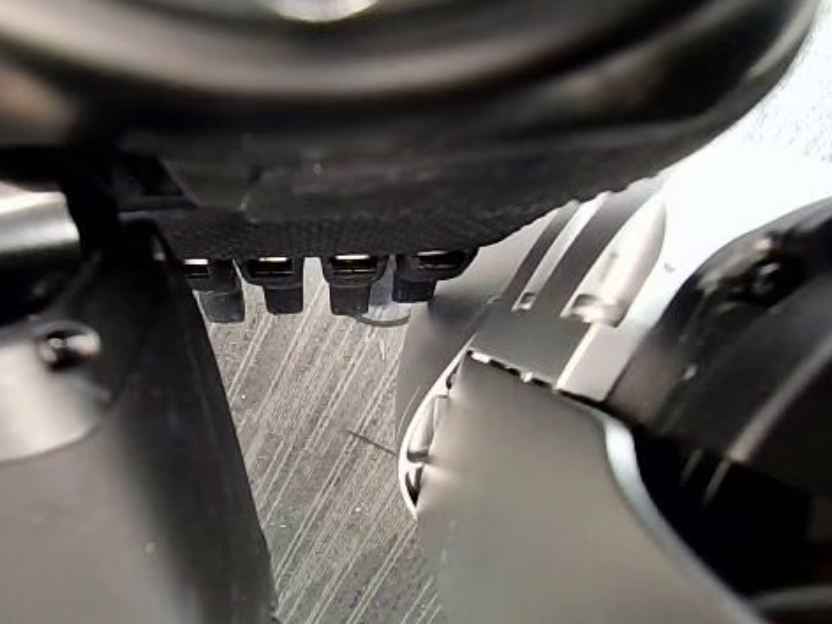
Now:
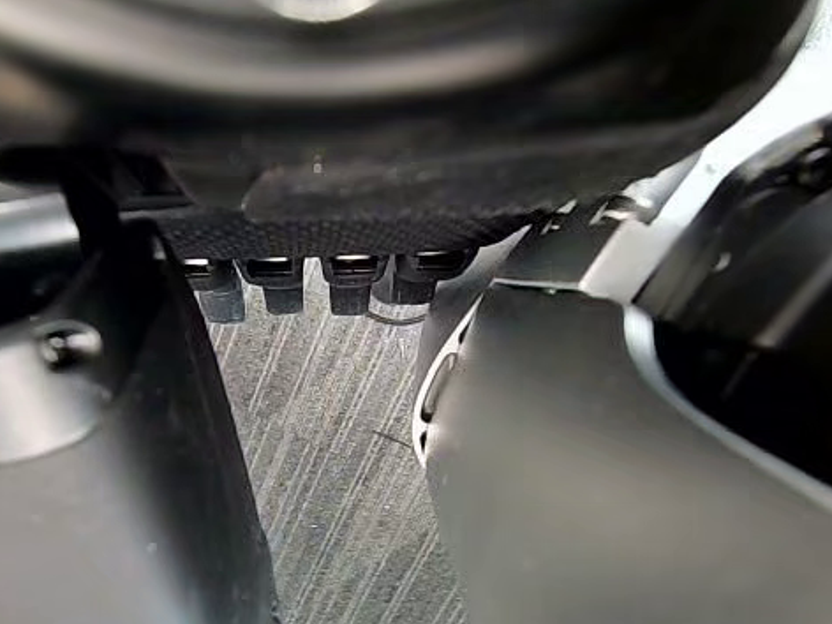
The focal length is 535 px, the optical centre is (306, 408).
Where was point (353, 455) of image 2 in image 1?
[327, 455]
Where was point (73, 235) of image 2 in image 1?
on the gripper
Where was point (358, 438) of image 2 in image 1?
[333, 437]
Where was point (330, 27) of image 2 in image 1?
on the gripper
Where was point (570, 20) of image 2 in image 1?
on the gripper
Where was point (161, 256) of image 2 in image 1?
on the gripper
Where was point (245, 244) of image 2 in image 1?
on the gripper
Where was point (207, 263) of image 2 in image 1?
on the gripper
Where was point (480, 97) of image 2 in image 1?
on the gripper
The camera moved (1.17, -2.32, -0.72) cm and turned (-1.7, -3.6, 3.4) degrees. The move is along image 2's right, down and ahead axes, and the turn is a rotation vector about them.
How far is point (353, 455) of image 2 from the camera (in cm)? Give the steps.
Match in image 1: (327, 455)
Lens distortion: small
Without the rotation = (327, 455) rotated by (1.7, 3.6, -3.4) degrees = (363, 437)
Disparity in y = 437 - 455 = -18 px
Pixels from centre = 437 - 408 = 29 px
Depth = (focal length * move down - pixels from centre * move ahead) / disparity = (535 * (-2.32) - 29 * (-0.72)) / (-18) = (-1241.2 - (-20.88)) / (-18) = -1220.32 / (-18) = 67.8 cm
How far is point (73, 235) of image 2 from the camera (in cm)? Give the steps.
Match in image 1: it moves with the camera, so can't triangulate
Depth: about 5.0 cm
